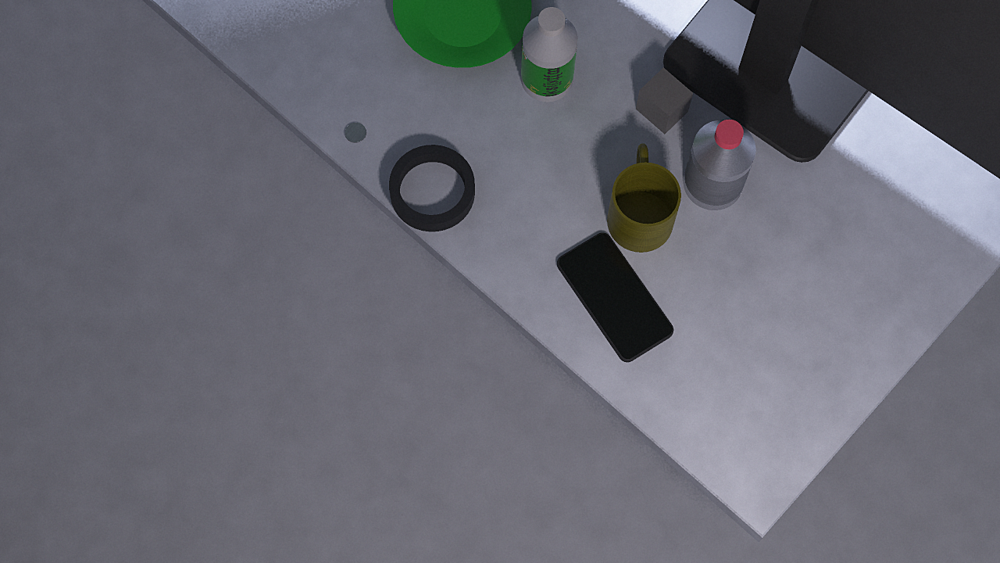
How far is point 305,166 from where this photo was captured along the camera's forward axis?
2697 millimetres

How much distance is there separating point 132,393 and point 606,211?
3.110 feet

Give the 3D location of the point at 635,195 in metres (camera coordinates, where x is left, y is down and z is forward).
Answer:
(-0.157, -0.099, 1.963)

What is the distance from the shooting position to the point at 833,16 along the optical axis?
1.83 m

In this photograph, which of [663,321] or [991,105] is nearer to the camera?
[991,105]

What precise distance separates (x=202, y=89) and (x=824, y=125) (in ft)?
3.77

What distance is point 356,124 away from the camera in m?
1.99

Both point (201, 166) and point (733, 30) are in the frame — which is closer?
point (733, 30)

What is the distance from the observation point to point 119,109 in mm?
2727

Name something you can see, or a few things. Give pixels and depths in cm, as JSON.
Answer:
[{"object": "block", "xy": [664, 100], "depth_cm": 195.2}, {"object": "mug", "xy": [643, 205], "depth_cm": 195.9}]

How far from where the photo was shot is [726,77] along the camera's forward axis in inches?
79.05

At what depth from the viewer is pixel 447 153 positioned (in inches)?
77.02

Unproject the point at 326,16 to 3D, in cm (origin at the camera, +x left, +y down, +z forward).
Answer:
(20.9, -32.0, 204.1)

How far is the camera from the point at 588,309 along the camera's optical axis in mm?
1912

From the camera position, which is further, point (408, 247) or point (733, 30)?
point (408, 247)

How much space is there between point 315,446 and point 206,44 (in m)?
0.74

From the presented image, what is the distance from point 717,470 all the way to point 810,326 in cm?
20.1

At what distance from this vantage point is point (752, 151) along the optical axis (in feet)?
6.15
